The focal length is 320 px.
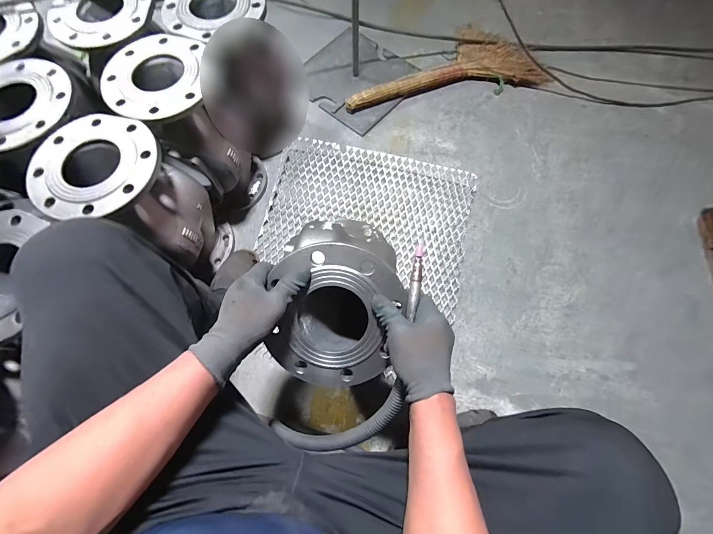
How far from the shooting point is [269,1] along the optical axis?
3.441 ft

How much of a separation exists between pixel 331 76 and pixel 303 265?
0.890 m

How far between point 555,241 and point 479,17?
0.853 m

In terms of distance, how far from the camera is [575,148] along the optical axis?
3.349 feet

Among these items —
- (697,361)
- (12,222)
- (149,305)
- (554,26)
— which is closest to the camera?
(149,305)

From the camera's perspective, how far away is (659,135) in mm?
1029

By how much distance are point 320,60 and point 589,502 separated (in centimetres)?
125.3

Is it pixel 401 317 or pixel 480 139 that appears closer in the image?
pixel 401 317

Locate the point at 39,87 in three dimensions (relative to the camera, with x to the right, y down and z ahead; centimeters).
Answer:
(-59.2, -33.5, 60.4)

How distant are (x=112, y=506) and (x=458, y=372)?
27.40 inches

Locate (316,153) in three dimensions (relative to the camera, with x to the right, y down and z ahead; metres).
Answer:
(-0.116, -0.329, 0.937)

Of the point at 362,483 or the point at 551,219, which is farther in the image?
the point at 551,219

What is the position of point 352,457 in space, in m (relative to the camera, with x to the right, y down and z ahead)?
(-0.005, 0.255, 0.432)

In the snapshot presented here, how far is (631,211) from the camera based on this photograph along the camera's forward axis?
3.101 feet

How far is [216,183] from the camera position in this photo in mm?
766

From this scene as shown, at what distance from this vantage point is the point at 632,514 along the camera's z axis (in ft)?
1.007

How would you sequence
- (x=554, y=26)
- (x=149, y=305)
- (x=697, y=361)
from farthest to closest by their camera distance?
1. (x=554, y=26)
2. (x=697, y=361)
3. (x=149, y=305)

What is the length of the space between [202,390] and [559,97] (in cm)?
129.2

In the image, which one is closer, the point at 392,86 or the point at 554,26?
the point at 392,86

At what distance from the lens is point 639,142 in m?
1.025

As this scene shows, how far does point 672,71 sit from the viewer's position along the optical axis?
1077mm

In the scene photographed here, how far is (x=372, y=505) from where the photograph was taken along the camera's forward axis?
36.9 centimetres

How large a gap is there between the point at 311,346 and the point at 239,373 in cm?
40.6
